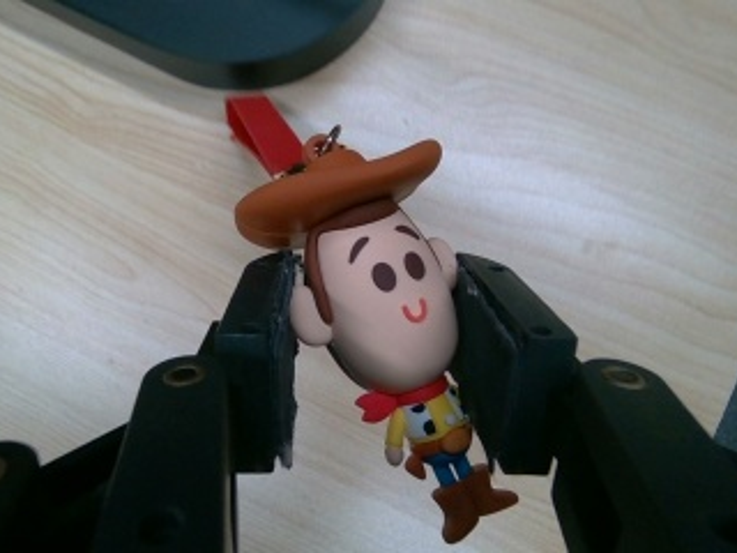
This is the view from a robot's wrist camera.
- Distance of pixel x=544, y=344 from the lens, in inches? Answer in a sentence.
- The camera is 2.9 in from pixel x=544, y=344.
- Estimate the distance from the camera to pixel x=418, y=326. Use inches. Answer in a sentence.
- Pixel x=418, y=326 sits about 3.6 in away.
- Given the cowboy figure keychain at pixel x=388, y=312 and pixel x=735, y=185, return the one farther from the camera. Answer in a sentence.
- Pixel x=735, y=185 is the farther one.
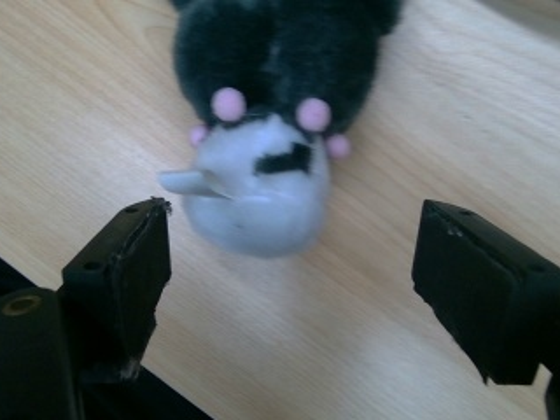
- Distance of pixel x=151, y=67 from the lens, in inches? Answer in a sentence.
- The camera is 6.7 in from pixel x=151, y=67.
- Estimate the distance from the camera to pixel x=410, y=359. Use inches. Answer in a sentence.
- Pixel x=410, y=359 sits about 6.6 in away.
- Given the small plush toy at pixel x=266, y=132 and pixel x=399, y=301, return the one farther from the camera. Answer in a sentence.
- Pixel x=399, y=301 is the farther one.
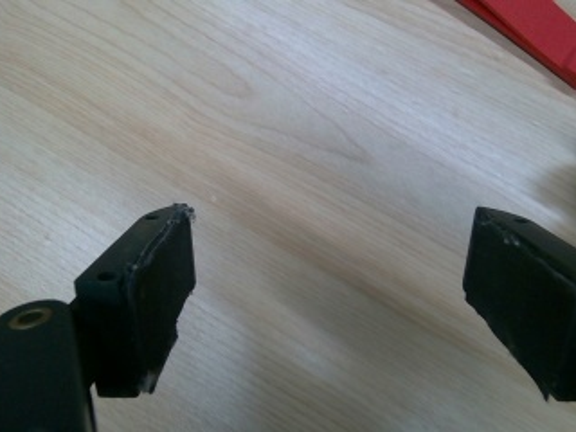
- Distance of the red strap at pixel x=546, y=31 from the lens, in inches? Answer in a sentence.
- The camera is 5.1 in from the red strap at pixel x=546, y=31.
- Estimate the distance from the camera to pixel x=141, y=179. Use inches. Answer in a sentence.
- Pixel x=141, y=179 sits about 5.6 in away.
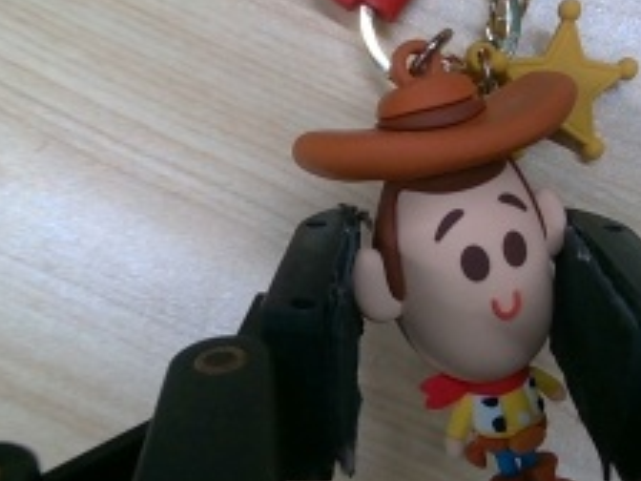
- Distance of pixel x=30, y=58 from the lens, in inches? Answer in a sentence.
- The camera is 5.1 in from pixel x=30, y=58.
- Estimate the distance from the camera to the cowboy figure keychain at pixel x=470, y=282. Use inches. Answer in a sentence.
- The cowboy figure keychain at pixel x=470, y=282 sits about 3.0 in away.
